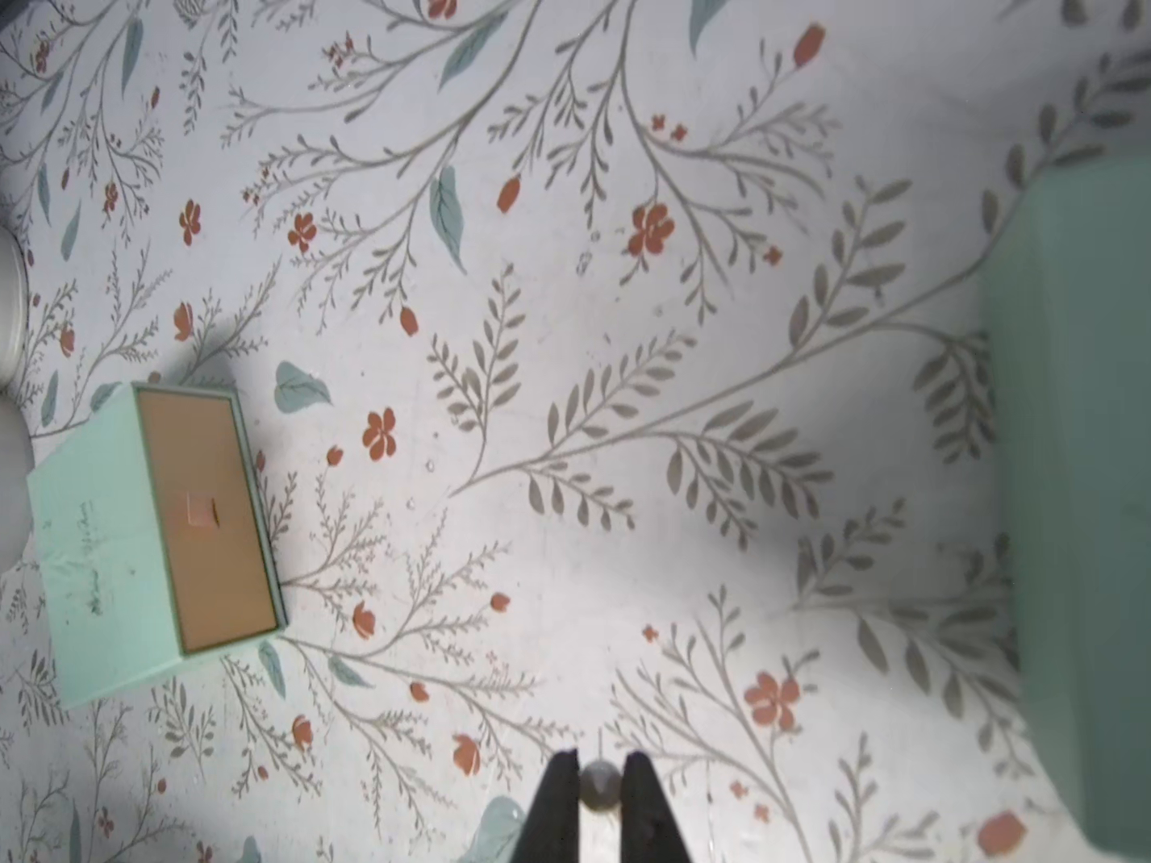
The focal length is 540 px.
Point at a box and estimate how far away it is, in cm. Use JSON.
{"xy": [148, 515], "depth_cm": 18.0}
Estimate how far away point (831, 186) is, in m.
0.122
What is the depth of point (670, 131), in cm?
13.9
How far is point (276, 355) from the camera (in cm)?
20.6
